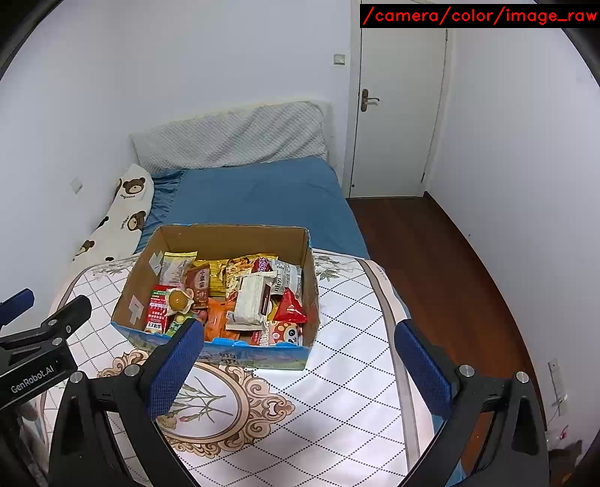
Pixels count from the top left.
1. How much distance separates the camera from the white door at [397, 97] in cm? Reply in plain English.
The white door at [397, 97] is at a depth of 135.7 cm.
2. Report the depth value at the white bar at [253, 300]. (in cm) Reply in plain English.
By my estimate, the white bar at [253, 300] is 37.7 cm from the camera.
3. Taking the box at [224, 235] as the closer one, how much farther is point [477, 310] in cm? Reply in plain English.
Relative to the box at [224, 235], point [477, 310] is further back by 72.7 cm.
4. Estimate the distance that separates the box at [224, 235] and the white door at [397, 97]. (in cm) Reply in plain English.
The white door at [397, 97] lies at a distance from the box at [224, 235] of about 171.0 cm.
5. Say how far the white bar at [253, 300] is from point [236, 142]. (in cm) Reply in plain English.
The direct distance between the white bar at [253, 300] and point [236, 142] works out to 145.3 cm.
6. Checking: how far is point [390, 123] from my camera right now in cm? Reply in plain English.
Point [390, 123] appears at a camera distance of 152.2 cm.
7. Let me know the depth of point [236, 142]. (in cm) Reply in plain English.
From the lens, point [236, 142] is about 148.3 cm away.
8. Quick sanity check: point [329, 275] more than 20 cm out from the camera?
Yes
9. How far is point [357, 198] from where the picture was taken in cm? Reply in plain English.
Point [357, 198] appears at a camera distance of 200.7 cm.
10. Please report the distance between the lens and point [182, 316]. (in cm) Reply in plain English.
The z-distance from the camera to point [182, 316] is 38.0 cm.
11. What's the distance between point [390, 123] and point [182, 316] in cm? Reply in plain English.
The distance of point [390, 123] from point [182, 316] is about 186.1 cm.
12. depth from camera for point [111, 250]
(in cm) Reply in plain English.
The distance from the camera to point [111, 250] is 91.8 cm.
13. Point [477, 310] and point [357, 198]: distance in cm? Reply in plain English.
The straight-line distance between point [477, 310] and point [357, 198] is 137.6 cm.
